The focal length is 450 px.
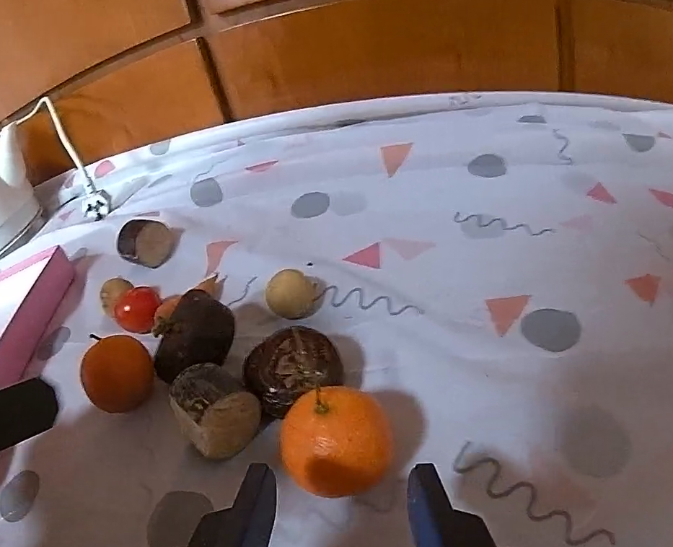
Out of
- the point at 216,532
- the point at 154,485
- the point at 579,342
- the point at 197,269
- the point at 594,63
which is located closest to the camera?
the point at 216,532

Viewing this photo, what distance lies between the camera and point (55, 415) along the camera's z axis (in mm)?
129

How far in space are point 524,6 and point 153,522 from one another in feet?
1.710

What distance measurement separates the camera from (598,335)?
18.3 cm

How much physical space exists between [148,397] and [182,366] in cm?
3.1

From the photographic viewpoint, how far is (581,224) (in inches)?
10.26

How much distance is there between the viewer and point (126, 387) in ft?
0.608

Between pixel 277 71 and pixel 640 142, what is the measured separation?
0.370 meters

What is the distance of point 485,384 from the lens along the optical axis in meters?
0.175

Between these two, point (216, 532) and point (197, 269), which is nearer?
point (216, 532)

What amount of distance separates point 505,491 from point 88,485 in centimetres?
17.8

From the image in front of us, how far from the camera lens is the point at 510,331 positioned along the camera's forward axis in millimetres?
198

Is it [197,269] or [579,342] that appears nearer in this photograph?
[579,342]

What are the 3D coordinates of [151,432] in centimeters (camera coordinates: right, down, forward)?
(-8.7, 7.1, 18.4)

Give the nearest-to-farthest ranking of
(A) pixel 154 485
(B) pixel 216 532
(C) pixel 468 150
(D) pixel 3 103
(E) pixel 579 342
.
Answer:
(B) pixel 216 532 → (A) pixel 154 485 → (E) pixel 579 342 → (C) pixel 468 150 → (D) pixel 3 103

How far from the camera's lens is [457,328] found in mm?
206

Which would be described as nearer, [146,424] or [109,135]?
[146,424]

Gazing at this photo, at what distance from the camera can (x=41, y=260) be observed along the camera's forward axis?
321 millimetres

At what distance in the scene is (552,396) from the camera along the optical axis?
162 mm

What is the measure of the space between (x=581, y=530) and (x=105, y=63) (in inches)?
24.56

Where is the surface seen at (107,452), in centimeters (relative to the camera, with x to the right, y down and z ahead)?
(-11.0, 8.0, 17.8)

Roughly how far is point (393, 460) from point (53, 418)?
0.417ft

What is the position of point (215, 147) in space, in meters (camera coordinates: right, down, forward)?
(-0.136, -0.147, 0.482)
